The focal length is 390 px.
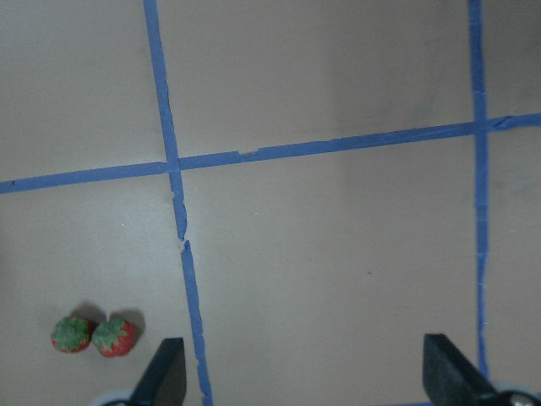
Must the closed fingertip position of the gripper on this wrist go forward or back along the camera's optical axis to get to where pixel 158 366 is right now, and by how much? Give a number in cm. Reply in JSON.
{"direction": "back", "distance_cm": 3.7}

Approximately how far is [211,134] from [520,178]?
0.247 metres

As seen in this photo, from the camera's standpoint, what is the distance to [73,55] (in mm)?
308

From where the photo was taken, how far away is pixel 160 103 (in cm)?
31.1

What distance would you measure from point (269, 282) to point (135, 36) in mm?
224

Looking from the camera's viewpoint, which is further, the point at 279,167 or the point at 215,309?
the point at 215,309

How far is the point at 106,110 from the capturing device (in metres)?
0.314

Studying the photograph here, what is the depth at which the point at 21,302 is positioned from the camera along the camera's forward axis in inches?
13.63

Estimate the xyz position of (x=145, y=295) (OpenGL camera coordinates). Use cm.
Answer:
(-10.9, -7.9, -33.9)

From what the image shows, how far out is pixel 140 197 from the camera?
1.065 ft

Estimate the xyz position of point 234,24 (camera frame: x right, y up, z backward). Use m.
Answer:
(-0.028, 0.137, -0.299)

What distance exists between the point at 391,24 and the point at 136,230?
259 millimetres

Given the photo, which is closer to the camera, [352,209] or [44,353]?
[352,209]

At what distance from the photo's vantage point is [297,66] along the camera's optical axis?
0.302 metres

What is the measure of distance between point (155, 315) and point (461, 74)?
317 millimetres

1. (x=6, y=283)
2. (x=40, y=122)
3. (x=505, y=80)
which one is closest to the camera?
(x=505, y=80)

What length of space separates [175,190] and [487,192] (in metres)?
0.251

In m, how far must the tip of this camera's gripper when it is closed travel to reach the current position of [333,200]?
0.173

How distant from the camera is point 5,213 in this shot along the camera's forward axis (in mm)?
332

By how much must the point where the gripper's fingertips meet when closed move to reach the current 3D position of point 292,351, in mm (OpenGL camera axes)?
(6, -70, -182)

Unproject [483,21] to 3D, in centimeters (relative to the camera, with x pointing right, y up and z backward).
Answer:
(15.7, 13.6, -29.0)

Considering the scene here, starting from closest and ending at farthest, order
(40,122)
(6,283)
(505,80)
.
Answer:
(505,80) < (40,122) < (6,283)

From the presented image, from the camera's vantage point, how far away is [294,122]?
30.9 cm

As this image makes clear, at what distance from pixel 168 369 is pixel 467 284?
28.0 cm

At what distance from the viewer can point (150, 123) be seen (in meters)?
0.314

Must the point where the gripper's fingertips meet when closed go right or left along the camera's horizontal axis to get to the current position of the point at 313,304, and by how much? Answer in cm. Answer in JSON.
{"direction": "right", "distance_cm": 2.3}

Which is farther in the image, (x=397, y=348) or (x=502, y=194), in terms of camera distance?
(x=397, y=348)
